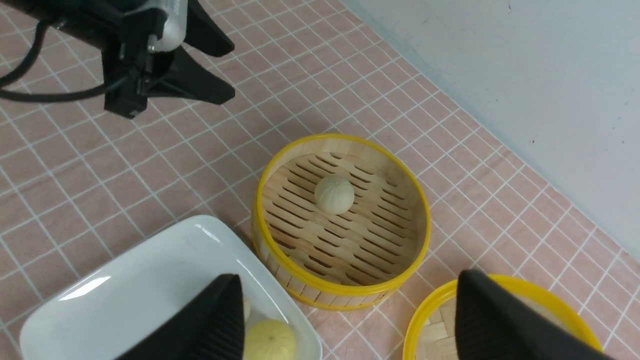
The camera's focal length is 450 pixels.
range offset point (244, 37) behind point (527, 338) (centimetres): 71.0
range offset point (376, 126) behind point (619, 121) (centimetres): 12.7
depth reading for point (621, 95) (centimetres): 59.7
